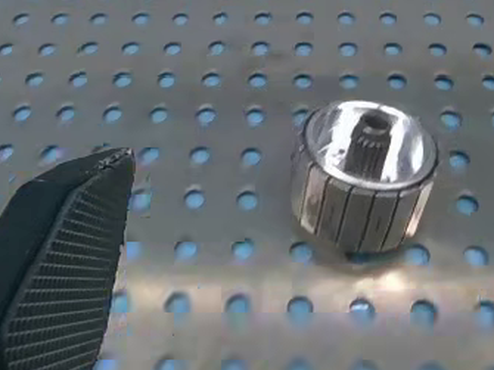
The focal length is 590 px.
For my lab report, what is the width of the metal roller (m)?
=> ~0.040 m
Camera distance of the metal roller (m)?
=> ~0.177 m
